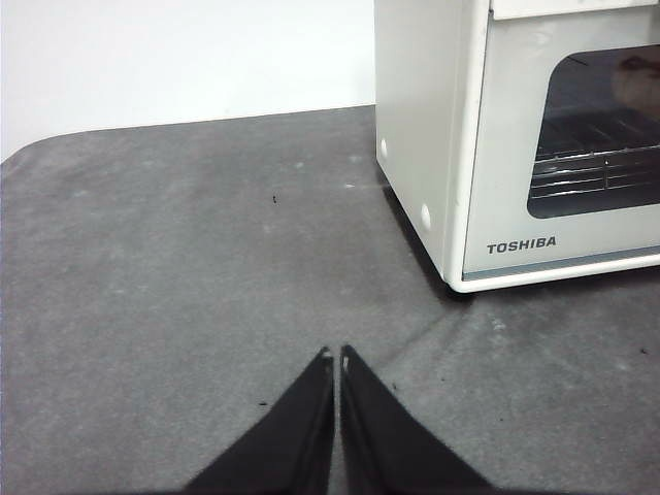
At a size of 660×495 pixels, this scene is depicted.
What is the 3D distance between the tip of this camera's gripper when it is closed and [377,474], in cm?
6.5

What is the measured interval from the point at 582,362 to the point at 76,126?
678mm

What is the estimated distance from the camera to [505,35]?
20.4 cm

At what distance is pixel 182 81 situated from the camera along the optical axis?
64.1 cm

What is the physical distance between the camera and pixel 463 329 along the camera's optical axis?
0.958 feet

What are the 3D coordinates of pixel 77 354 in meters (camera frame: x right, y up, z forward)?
(-0.163, -0.067, 0.295)

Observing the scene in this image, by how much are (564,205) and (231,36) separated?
1.680 ft

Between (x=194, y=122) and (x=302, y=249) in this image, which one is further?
(x=194, y=122)

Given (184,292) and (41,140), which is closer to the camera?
(184,292)

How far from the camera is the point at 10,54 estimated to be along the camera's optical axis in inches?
23.52

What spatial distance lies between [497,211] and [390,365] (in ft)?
0.35

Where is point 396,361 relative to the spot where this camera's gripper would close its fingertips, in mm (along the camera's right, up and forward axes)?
(34, -39, 141)

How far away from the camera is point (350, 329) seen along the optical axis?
0.30 meters

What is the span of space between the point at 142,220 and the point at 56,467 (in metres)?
0.25

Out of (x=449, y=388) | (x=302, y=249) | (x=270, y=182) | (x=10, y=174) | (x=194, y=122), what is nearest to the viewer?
(x=449, y=388)

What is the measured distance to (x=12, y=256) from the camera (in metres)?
0.40

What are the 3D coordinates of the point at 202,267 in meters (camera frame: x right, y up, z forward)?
(-0.106, -0.015, 0.366)

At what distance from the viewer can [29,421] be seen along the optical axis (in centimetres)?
25.4

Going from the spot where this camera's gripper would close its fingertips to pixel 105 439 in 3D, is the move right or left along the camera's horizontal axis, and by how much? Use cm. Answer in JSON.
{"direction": "left", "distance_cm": 11.9}

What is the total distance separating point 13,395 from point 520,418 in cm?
28.0

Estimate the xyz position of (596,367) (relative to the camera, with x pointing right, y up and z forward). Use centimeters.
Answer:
(14.3, -6.6, 26.1)

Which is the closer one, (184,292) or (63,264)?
(184,292)

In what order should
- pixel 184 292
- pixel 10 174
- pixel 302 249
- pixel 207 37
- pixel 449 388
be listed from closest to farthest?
pixel 449 388
pixel 184 292
pixel 302 249
pixel 10 174
pixel 207 37

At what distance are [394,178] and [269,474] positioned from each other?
13.01 inches

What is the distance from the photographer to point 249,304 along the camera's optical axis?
325mm

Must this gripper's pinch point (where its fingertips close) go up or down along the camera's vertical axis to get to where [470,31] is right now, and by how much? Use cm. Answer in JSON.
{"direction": "up", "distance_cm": 12.1}

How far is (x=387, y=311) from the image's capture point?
310 mm
